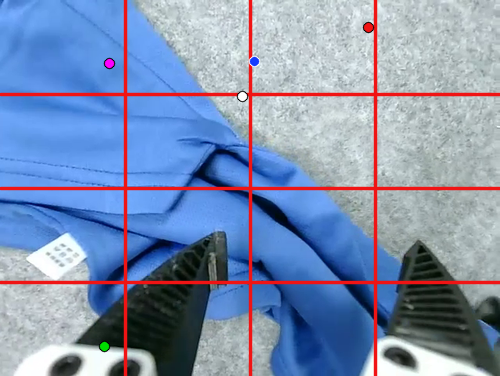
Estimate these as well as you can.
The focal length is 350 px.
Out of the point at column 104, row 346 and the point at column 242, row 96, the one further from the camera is the point at column 242, row 96.
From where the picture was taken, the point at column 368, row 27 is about 197 millimetres away.
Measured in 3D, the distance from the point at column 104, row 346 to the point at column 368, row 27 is 197 millimetres.
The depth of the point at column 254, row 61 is 199 millimetres.
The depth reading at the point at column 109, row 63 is 197 millimetres.
